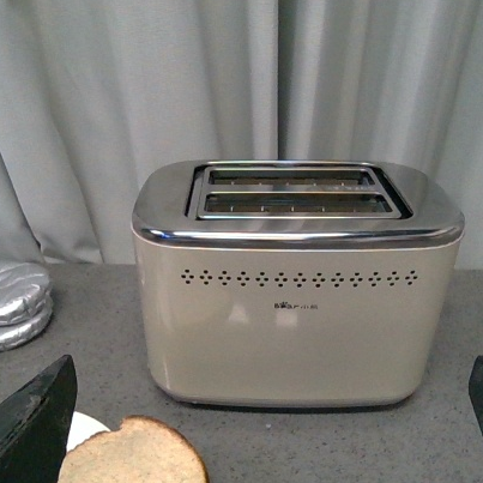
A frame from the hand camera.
Question: The toaster at 296,315: nearer than 610mm to the end effector's fingertips? (yes/no)
Answer: Yes

